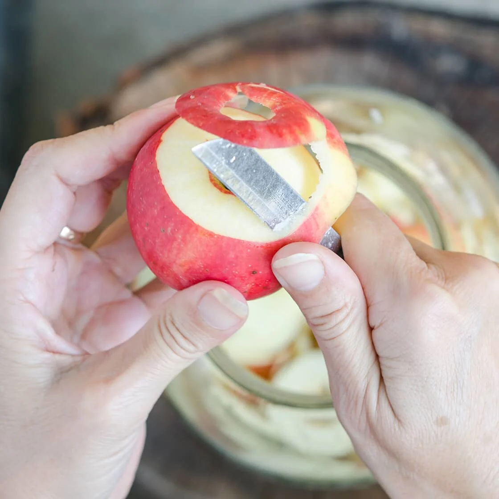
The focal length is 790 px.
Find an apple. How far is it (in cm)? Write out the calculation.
Position in the image: (216, 216)
Endpoints: (141, 250), (330, 123)
Apparent size = √((330 - 141)² + (250 - 123)²) = 228 px
True size ≈ 7.5 cm
Depth = focal length · true size / apparent size = 790 · 7.5 / 228 = 26.0 cm
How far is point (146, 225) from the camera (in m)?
0.26
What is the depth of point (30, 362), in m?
0.28
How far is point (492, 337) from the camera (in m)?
0.27
